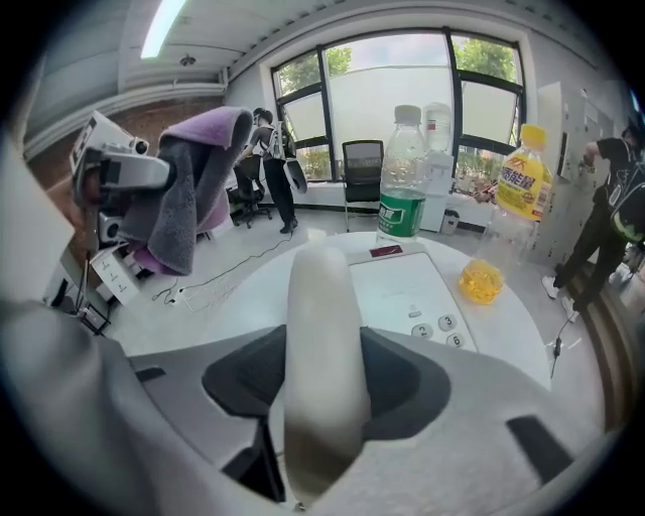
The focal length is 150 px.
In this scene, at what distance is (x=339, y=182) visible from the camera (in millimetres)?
2352

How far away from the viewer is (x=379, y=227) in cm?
22.6

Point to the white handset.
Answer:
(319,321)

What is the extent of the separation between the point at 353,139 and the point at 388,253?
97.45 inches

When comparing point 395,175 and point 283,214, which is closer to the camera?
point 395,175

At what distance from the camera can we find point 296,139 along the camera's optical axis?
7.495 feet

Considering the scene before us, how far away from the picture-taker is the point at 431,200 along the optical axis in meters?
1.37

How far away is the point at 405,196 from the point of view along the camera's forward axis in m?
0.17

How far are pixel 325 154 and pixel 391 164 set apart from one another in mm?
2591

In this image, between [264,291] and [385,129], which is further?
[385,129]

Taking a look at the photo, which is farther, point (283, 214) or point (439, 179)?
point (283, 214)

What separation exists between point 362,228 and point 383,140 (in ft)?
4.33

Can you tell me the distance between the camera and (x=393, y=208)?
0.19 metres

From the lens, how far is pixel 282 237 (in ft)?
6.11

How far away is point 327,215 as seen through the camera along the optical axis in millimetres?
2287

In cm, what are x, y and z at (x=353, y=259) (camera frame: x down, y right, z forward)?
(0.7, 3.3, 17.0)

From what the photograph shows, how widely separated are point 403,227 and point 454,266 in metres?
0.15

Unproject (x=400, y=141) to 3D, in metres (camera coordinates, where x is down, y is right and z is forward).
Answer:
(-0.137, 0.093, 0.149)
